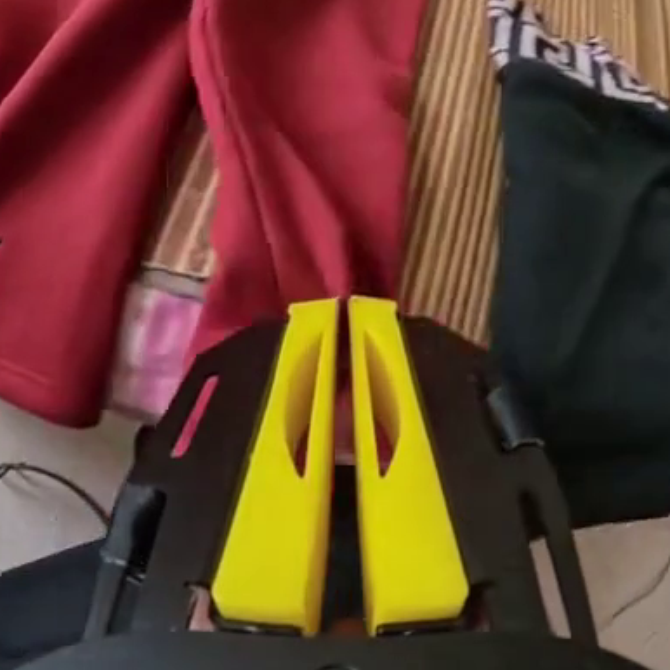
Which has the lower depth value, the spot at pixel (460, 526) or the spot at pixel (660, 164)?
The nearer one is the spot at pixel (460, 526).
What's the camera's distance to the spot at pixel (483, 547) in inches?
That's 2.6 inches.
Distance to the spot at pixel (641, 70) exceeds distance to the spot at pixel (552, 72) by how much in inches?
It's 2.5 inches farther away.
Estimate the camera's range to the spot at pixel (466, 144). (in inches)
The camera is 10.7 inches from the spot at pixel (466, 144).
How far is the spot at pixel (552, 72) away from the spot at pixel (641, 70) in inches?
The distance is about 5.7 inches.
